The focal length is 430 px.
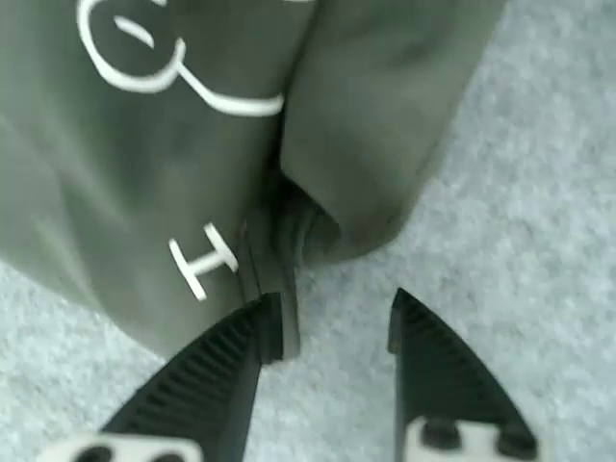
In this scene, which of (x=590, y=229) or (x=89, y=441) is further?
(x=590, y=229)

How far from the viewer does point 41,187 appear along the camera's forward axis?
157mm

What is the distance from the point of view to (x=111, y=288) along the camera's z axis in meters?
0.162

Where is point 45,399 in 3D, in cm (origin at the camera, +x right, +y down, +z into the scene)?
(-11.7, 7.5, 19.5)

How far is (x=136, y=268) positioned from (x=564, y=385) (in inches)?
6.73

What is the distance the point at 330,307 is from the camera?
0.172 metres

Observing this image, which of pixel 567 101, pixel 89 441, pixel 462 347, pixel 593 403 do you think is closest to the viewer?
pixel 89 441

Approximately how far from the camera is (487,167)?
0.154 meters

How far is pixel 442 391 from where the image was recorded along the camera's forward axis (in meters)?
0.090

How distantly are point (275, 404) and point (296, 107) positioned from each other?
12.3 cm

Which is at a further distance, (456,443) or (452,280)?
(452,280)

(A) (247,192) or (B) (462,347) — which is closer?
(B) (462,347)

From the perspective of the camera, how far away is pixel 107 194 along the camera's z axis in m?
0.153

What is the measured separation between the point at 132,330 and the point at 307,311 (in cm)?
6.8

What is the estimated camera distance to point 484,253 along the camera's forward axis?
0.162 metres

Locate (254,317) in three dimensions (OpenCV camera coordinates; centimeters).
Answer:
(-1.5, 2.4, 12.0)

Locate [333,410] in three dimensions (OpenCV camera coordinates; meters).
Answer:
(0.011, 0.075, 0.184)

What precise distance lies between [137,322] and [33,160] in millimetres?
69

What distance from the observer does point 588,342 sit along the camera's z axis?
167 mm

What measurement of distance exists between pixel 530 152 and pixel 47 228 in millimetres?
175

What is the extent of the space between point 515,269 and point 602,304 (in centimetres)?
3.5

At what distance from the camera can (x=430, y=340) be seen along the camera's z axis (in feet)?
0.357

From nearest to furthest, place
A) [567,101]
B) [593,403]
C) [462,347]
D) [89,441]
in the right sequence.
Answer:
[89,441] < [462,347] < [567,101] < [593,403]
